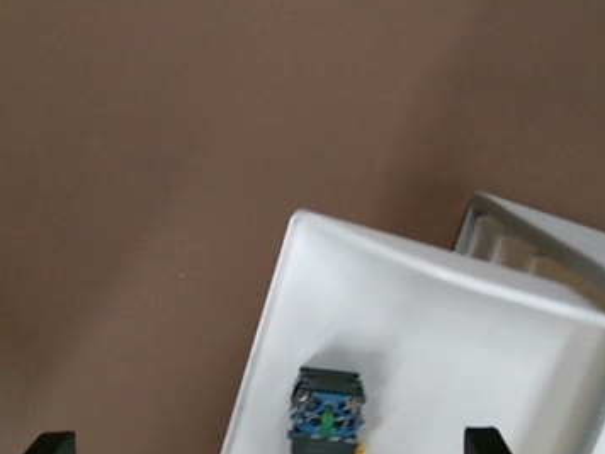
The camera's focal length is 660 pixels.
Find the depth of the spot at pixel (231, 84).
I'd say 53.0 cm.
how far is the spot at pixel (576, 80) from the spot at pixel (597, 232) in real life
Roughly 12.8 cm in a straight line.
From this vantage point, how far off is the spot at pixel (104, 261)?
It's roughly 56.6 cm from the lens.
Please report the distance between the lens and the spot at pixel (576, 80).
The camera is 53.0 cm from the spot at pixel (576, 80).
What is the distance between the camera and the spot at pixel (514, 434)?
35.9 cm or so.
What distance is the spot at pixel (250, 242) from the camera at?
Close to 56.2 cm.
